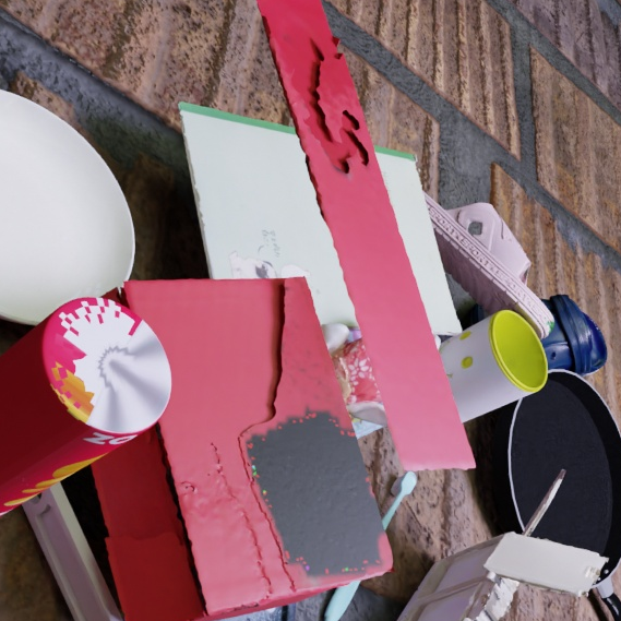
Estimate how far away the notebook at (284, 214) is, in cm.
81.9
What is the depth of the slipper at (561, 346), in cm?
111.2
